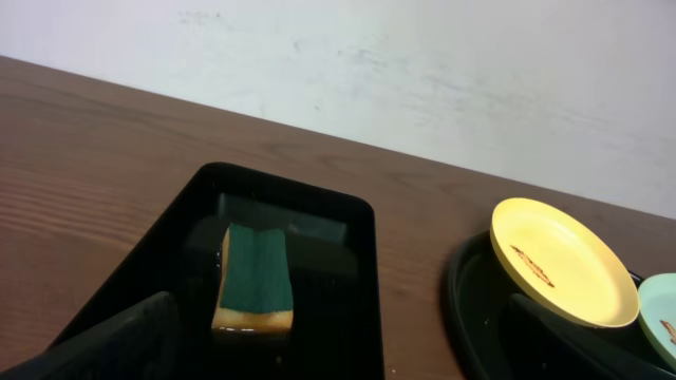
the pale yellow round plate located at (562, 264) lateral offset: 27 cm right.
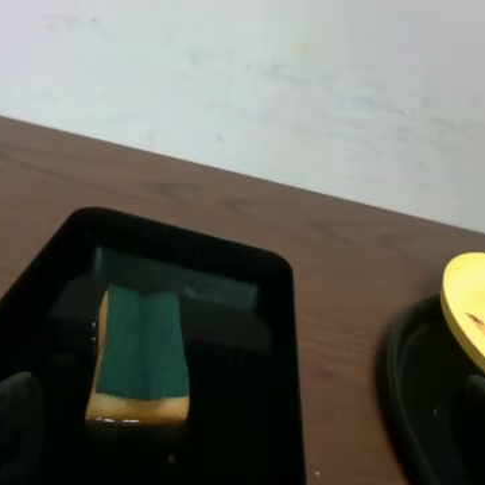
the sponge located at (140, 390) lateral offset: 6 cm left.
